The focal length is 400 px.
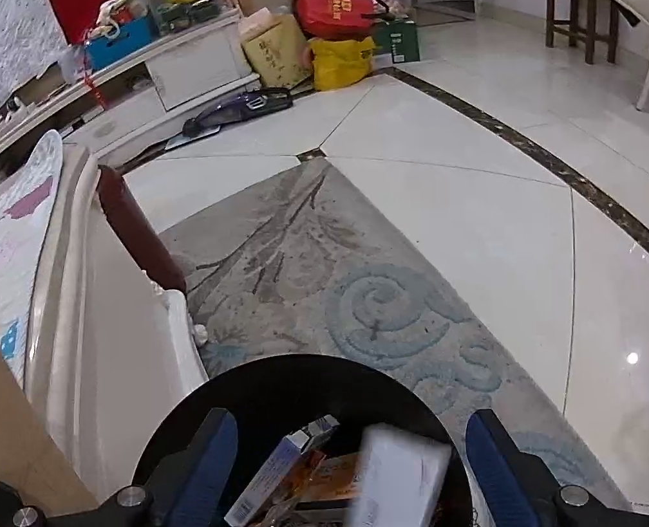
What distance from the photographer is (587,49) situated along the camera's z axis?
1699 mm

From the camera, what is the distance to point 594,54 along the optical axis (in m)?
1.835

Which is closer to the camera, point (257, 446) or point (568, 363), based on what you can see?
point (257, 446)

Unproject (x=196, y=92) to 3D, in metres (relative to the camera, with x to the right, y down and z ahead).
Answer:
(-0.583, -0.789, 1.624)

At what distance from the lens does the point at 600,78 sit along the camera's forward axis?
1541 millimetres

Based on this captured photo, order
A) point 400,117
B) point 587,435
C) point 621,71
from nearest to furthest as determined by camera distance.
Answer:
point 587,435 → point 400,117 → point 621,71

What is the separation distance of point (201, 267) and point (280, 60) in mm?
1148

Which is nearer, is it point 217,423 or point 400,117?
point 217,423

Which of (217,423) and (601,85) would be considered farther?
(601,85)

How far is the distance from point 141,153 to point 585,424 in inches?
75.43

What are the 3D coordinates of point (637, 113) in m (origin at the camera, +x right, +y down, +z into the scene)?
(1.355, -0.726, 1.263)

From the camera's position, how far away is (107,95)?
4.975 ft

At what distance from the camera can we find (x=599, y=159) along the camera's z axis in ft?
3.459

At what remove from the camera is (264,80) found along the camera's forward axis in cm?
170.4

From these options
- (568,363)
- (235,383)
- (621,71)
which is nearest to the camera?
(235,383)

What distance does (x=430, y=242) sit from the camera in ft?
3.000

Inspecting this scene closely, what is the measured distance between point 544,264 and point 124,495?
91.4 cm

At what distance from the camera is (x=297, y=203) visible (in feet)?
3.687

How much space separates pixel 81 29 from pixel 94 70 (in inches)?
13.21

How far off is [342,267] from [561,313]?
494 millimetres

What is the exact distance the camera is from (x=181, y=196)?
4.333ft

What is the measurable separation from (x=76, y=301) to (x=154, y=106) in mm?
1598

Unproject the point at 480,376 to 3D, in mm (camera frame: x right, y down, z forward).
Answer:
(281, 199, 655)
